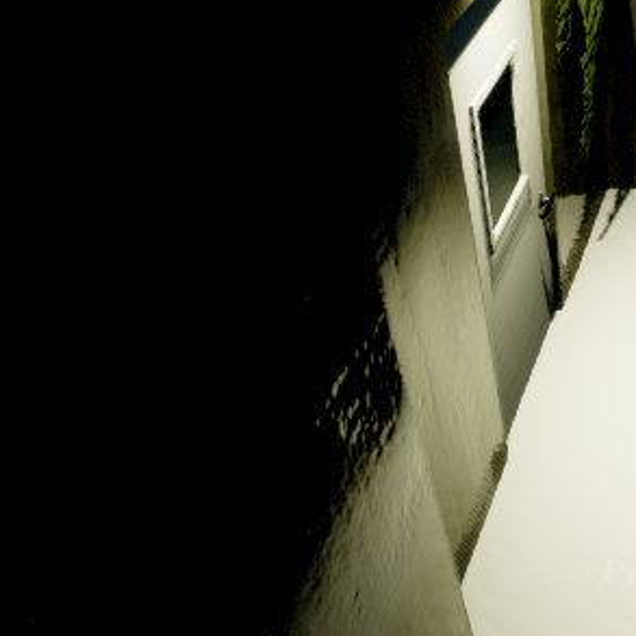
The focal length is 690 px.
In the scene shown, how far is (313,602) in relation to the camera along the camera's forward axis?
134 centimetres

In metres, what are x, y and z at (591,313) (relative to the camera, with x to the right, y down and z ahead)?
(1.94, 0.04, 5.27)

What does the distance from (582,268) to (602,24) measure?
5.54ft

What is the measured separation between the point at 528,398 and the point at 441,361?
172cm

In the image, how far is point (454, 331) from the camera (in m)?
3.37

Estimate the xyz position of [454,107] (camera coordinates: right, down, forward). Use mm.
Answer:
(587, -878, 3398)

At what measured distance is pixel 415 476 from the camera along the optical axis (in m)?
1.80

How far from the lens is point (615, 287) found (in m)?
5.41

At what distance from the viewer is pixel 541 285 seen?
4.99m

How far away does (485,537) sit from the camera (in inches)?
152

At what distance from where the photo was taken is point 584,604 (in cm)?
336

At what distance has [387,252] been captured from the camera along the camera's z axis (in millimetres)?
2693

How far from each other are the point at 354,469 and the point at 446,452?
194cm

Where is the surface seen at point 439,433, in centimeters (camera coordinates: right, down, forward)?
(56, 56, 324)

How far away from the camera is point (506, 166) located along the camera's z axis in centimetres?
421
